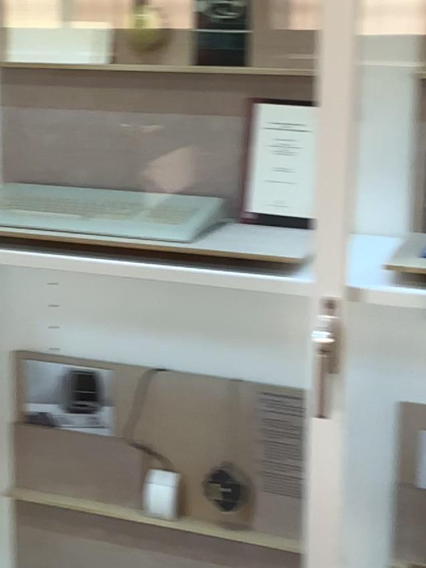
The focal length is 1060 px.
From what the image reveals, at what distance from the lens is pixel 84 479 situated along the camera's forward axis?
7.69ft

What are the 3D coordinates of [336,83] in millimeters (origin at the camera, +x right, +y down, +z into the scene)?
(210, -344, 1822)

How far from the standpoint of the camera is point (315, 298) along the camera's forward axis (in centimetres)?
176

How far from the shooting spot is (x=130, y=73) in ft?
6.68

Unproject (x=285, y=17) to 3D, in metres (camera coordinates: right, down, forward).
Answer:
(0.13, -0.49, 1.94)

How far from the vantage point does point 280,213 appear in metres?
1.97

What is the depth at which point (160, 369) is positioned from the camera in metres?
2.24

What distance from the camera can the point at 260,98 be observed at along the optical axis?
198 centimetres

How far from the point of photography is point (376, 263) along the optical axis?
191 centimetres

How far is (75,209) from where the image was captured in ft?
6.50

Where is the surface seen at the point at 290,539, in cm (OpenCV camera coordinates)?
(15, 51, 218)

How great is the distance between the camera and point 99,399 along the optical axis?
7.52 feet
